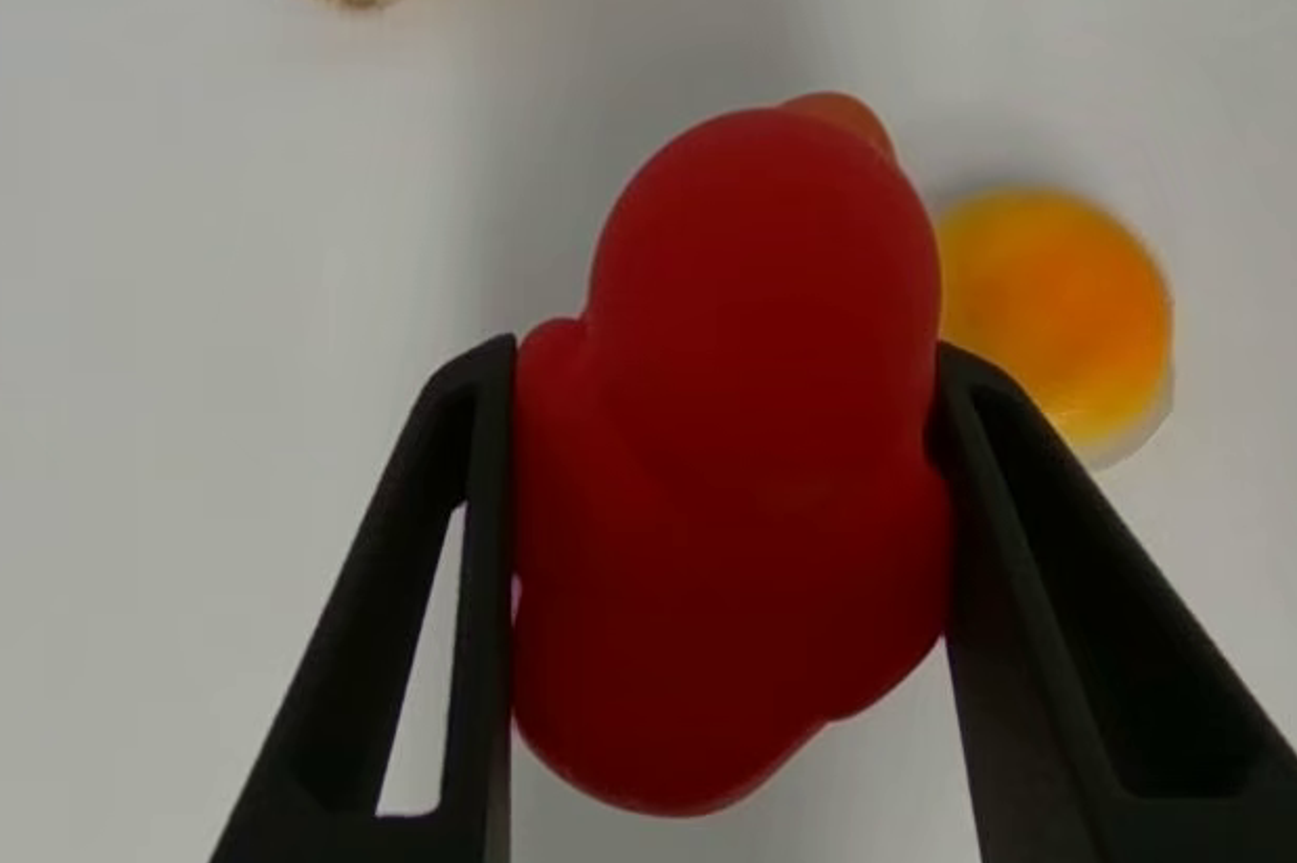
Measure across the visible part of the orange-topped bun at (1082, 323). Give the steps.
Physical size ≈ 5.9 cm
Edge pixels: (948, 205), (1170, 400)
Size in pixels = √((1170 − 948)² + (400 − 205)²) = 295 px
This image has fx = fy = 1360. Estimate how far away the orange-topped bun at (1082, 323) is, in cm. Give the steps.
Distance from the camera = focal length × physical size ÷ size in pixels = 1360 × 5.9 ÷ 295 = 27.2 cm
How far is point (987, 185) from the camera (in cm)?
31.7
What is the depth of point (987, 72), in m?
0.325
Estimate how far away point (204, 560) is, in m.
0.346
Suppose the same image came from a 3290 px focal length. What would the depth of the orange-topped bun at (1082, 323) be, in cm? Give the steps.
Distance from the camera = focal length × physical size ÷ size in pixels = 3290 × 5.9 ÷ 295 = 65.8 cm
